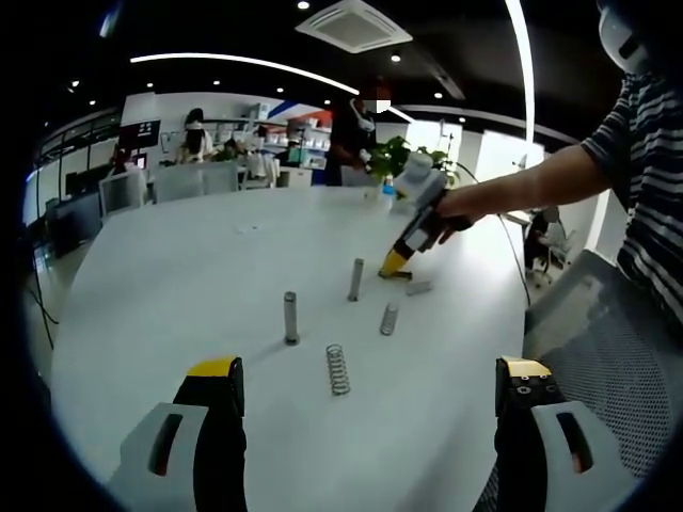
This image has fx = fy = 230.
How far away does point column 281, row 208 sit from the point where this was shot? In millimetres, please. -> 723 millimetres
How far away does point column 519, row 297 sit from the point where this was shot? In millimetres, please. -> 384 millimetres
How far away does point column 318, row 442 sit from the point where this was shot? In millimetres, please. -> 124 millimetres
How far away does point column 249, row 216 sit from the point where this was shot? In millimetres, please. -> 600 millimetres
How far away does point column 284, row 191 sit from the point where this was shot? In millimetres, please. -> 1059 millimetres
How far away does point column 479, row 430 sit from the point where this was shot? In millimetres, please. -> 137 millimetres
